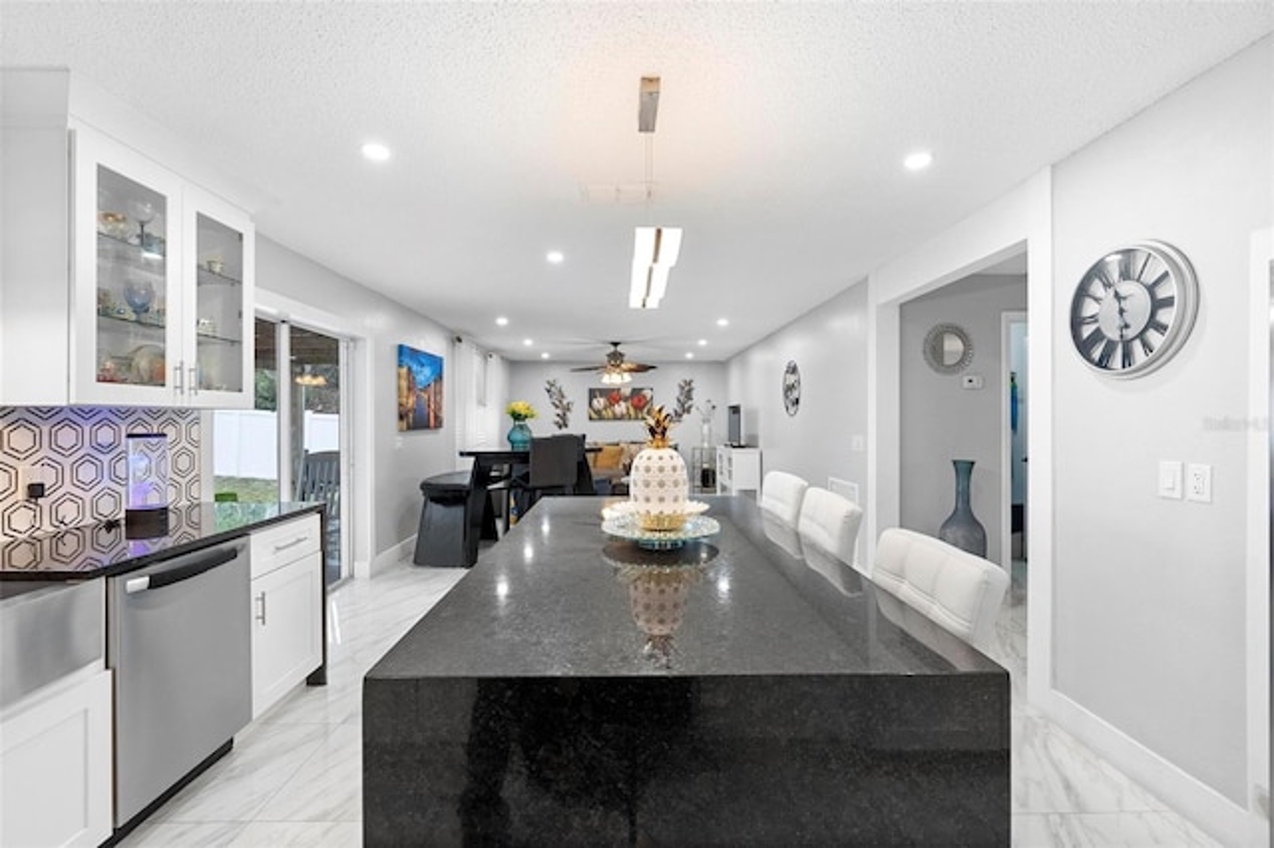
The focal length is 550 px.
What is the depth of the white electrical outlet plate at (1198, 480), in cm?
176.7
